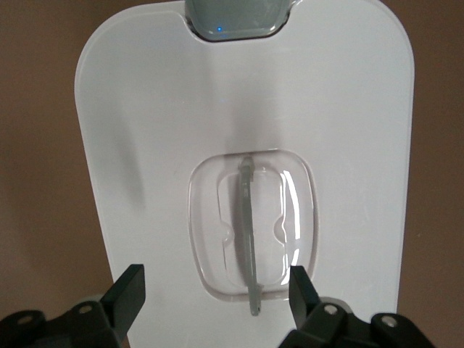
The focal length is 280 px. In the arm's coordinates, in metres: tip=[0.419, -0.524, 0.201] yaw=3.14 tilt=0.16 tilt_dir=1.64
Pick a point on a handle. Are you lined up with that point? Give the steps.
Handle: at (249, 239)
Where the gripper would land: (219, 241)
Offset right in the picture ≈ 0.022 m
Offset up in the picture ≈ 0.001 m
Picture right, in the arm's axes = (cos(yaw), sin(yaw)) = (cos(3.14), sin(3.14)) = (-1.000, 0.002)
Picture up, in the arm's axes = (-sin(yaw), cos(yaw)) = (-0.002, -1.000)
Move = offset right × picture right + offset up × picture up = 0.022 × (-1.000, 0.002) + 0.001 × (-0.002, -1.000) = (-0.022, -0.001) m
Target = tip + move = (0.419, -0.524) + (-0.022, -0.001) = (0.397, -0.525) m
Length of the move = √((-0.022)² + (-0.001)²) = 0.022 m
Lined up (within 0.02 m)? 0.022 ≥ 0.02, so no
